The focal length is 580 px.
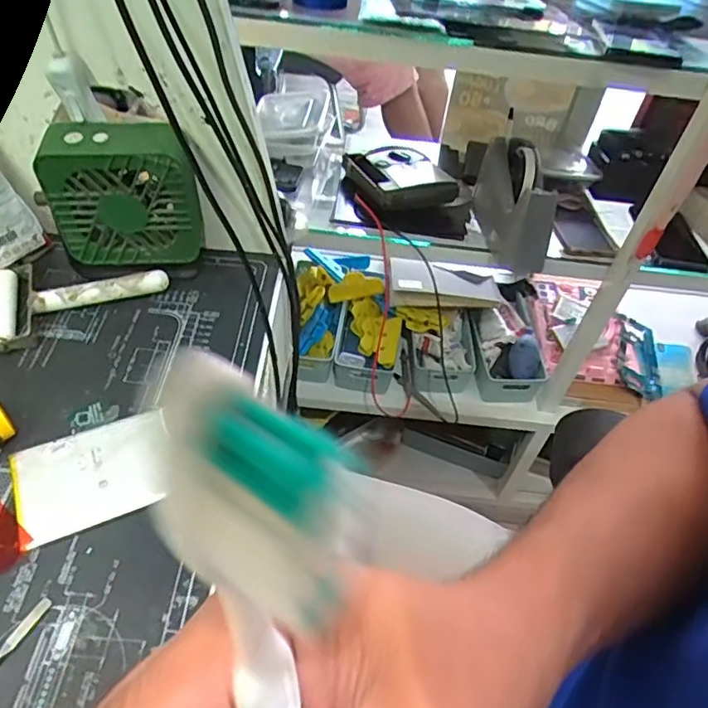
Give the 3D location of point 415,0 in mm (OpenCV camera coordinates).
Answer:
(66, -379, 620)

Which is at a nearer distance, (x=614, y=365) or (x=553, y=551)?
(x=553, y=551)

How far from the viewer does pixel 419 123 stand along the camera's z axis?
4.846ft

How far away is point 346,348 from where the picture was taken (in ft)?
3.349

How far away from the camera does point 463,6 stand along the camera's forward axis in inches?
29.91

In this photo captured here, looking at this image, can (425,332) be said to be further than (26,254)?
Yes

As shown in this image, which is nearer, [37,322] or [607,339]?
[37,322]

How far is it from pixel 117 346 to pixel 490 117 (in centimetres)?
84.5

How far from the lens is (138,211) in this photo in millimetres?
405

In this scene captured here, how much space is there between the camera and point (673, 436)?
31.1 centimetres

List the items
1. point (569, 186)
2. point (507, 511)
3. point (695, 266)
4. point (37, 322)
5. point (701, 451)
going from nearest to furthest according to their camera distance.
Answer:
point (701, 451), point (37, 322), point (695, 266), point (569, 186), point (507, 511)

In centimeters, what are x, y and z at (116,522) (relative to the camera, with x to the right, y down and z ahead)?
(-13.5, 9.6, 32.8)

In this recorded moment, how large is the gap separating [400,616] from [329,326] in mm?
915

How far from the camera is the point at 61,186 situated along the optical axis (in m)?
0.388

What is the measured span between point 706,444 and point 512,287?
81.6 cm

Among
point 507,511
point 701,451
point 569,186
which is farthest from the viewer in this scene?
point 507,511

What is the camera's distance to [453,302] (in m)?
1.024

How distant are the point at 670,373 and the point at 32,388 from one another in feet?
3.519

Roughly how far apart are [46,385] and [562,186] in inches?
31.16

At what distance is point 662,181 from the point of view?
0.658 meters

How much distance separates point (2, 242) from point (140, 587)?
0.280m

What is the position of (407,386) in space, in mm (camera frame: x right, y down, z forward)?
(94, 58, 1015)

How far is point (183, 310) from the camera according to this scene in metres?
0.437
